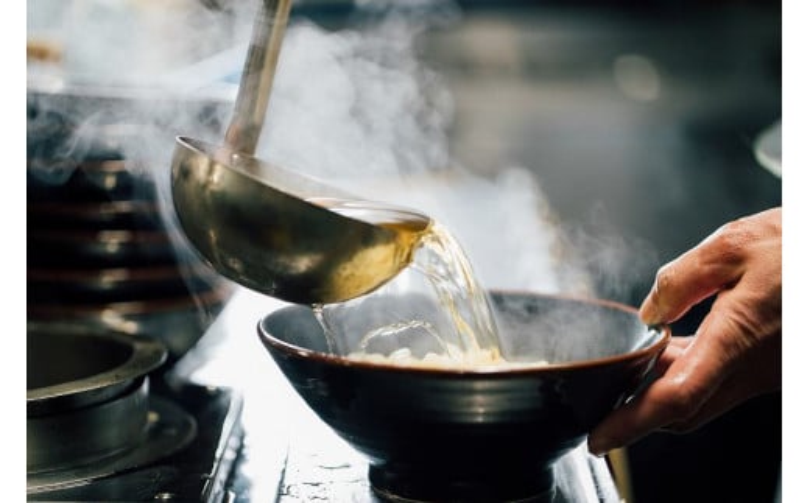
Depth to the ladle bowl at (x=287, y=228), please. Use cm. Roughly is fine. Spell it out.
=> sixty-four centimetres
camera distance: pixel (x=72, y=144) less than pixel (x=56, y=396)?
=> nope
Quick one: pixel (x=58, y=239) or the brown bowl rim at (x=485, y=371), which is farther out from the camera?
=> pixel (x=58, y=239)
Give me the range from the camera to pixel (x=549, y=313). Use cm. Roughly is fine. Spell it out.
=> seventy-three centimetres
